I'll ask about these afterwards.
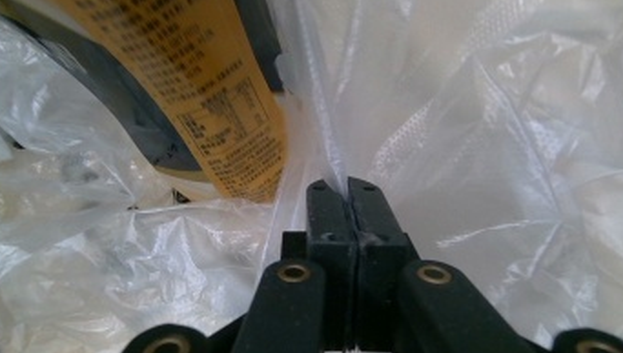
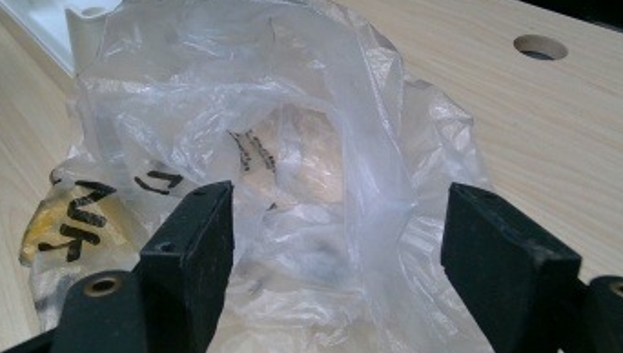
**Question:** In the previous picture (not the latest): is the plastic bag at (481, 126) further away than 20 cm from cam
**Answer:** No.

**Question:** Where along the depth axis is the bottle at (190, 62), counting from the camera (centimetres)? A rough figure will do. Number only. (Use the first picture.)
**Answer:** 8

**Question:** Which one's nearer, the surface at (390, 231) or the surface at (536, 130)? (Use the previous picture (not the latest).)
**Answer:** surface at (390, 231)

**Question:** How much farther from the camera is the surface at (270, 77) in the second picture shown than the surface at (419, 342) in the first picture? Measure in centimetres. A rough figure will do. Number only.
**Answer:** 17

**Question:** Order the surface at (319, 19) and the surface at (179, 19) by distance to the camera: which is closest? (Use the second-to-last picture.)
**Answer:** surface at (179, 19)

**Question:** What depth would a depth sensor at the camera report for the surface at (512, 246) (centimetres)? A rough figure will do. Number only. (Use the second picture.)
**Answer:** 7

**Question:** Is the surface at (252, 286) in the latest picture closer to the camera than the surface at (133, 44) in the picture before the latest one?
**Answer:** No.

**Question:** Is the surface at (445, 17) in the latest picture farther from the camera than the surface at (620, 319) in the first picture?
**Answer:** Yes.

